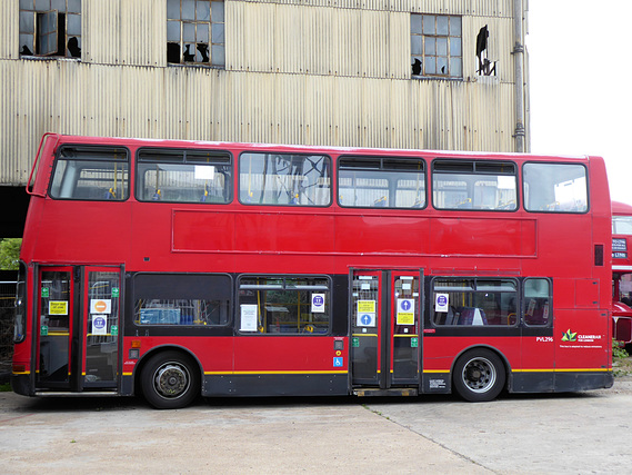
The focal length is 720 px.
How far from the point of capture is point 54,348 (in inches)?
415

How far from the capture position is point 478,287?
11.7m

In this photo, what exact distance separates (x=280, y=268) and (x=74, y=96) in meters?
6.05

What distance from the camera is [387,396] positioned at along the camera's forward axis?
481 inches

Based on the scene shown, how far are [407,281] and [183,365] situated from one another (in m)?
3.70

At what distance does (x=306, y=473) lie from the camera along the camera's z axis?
6832 millimetres

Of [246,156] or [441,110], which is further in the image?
[441,110]

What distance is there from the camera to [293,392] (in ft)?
36.3

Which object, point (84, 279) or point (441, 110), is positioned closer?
point (84, 279)

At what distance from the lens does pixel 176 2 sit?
14.8 meters

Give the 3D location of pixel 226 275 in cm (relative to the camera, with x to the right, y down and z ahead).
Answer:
(-137, 58, 1101)

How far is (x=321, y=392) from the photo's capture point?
1115cm

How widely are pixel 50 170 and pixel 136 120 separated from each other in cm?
397

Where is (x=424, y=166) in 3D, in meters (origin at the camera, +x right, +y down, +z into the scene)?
(1.74, -1.13, 11.54)

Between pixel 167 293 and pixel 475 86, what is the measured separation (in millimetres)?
8560

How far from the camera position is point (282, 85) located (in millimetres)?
14839

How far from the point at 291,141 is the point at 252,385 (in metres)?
5.64

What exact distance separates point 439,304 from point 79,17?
9093 millimetres

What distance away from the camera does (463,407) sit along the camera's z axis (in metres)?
11.1

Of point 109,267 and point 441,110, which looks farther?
point 441,110

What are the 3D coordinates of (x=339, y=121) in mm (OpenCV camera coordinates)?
(486, -2408, 15058)
